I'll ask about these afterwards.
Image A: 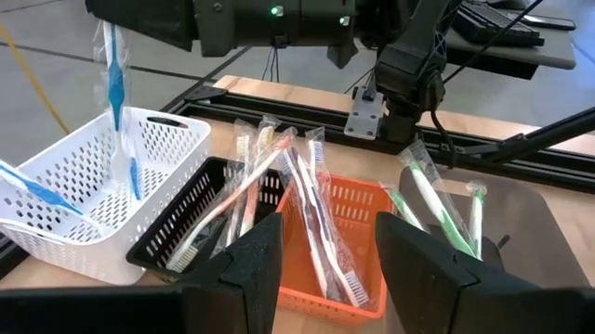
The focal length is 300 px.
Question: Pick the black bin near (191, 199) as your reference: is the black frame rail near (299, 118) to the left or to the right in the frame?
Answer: Right.

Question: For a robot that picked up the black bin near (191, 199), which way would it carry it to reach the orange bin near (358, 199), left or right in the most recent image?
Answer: Right.

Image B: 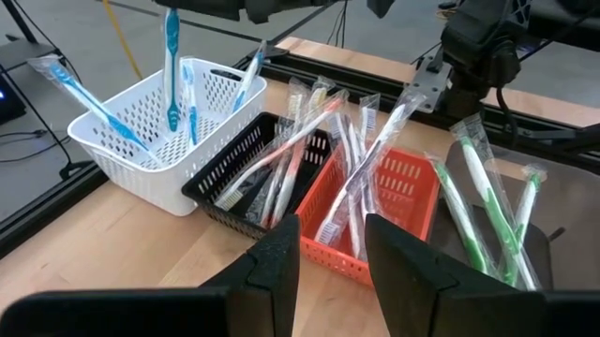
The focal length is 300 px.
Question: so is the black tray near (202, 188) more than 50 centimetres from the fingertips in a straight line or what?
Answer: No.

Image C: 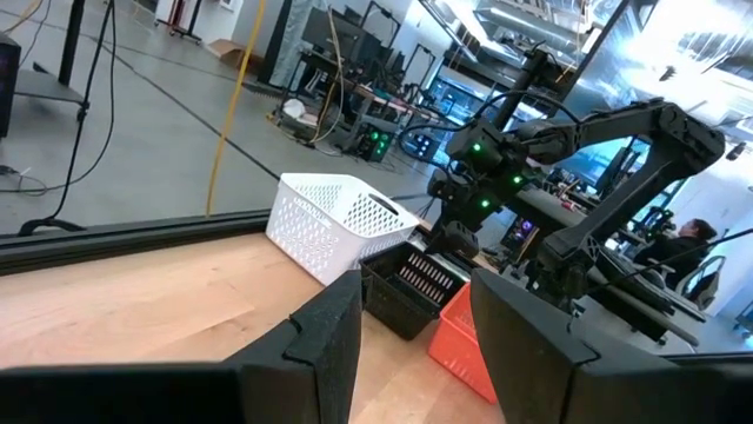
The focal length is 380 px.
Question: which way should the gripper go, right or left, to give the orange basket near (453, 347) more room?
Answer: Left.

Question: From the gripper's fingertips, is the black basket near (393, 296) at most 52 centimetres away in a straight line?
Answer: Yes.

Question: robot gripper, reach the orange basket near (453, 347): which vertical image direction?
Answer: Down.

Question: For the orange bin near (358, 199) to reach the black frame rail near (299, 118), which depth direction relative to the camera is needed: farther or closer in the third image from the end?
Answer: Farther.

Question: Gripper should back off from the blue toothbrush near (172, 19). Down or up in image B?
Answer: Down.

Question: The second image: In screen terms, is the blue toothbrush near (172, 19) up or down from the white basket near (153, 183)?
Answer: Up.

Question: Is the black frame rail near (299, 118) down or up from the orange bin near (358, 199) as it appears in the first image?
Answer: Up.

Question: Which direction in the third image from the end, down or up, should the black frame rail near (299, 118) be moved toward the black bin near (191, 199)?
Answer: Down.

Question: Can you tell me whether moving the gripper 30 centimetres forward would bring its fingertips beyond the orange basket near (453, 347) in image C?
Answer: Yes.

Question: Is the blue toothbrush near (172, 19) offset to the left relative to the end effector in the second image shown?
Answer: Yes.

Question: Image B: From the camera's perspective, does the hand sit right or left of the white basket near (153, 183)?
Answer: Right.

